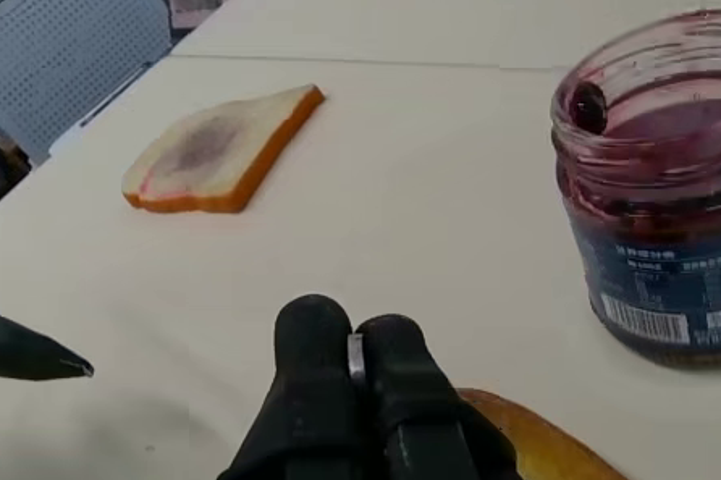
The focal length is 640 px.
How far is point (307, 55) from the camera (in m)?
0.465
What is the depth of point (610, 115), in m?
0.162
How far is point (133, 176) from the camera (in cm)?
44.2
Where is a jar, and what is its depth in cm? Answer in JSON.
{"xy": [689, 181], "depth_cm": 13.3}
